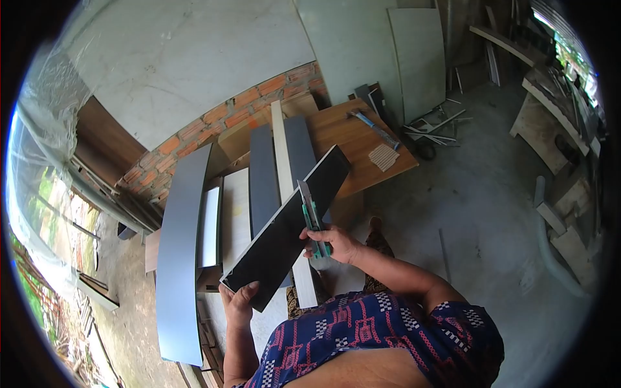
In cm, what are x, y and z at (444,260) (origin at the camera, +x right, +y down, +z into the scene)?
(80.6, 46.1, 94.7)

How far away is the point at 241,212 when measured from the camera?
2.209ft

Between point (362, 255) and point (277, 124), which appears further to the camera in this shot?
point (277, 124)

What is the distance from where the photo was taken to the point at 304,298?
0.485 metres

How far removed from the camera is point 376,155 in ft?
2.243

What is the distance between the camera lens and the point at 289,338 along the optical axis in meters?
0.233

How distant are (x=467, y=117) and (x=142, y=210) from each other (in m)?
3.213

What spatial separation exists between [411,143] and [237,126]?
1.300m

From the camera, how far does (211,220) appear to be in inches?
24.40

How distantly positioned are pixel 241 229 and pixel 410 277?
53.6 centimetres

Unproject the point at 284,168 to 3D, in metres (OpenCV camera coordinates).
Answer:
(-0.102, -0.060, 0.727)

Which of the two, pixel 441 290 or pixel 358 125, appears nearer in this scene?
pixel 441 290

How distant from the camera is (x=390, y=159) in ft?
2.183

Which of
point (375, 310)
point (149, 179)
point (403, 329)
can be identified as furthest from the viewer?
point (149, 179)

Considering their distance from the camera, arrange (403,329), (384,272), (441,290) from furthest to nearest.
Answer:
(384,272)
(441,290)
(403,329)

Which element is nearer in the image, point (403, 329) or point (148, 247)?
point (403, 329)

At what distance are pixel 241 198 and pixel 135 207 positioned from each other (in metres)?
1.180

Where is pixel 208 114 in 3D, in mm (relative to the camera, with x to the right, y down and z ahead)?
(-610, -416, 1013)

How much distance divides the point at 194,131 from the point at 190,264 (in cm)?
85.2

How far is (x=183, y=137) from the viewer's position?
1020mm

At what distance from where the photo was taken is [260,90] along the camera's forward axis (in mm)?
1063

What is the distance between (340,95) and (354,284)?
43.01 inches

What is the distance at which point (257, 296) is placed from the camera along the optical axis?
0.963 ft
